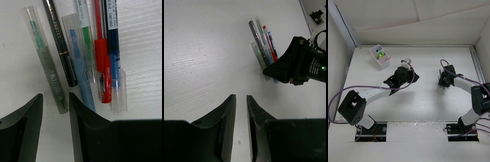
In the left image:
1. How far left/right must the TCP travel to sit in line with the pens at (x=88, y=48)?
Just about 3.1 centimeters right.
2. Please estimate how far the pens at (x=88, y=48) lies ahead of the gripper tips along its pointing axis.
Roughly 2.1 centimeters.
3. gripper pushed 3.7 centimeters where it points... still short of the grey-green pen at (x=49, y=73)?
Nope
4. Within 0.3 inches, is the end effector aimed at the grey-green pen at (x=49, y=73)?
Nope
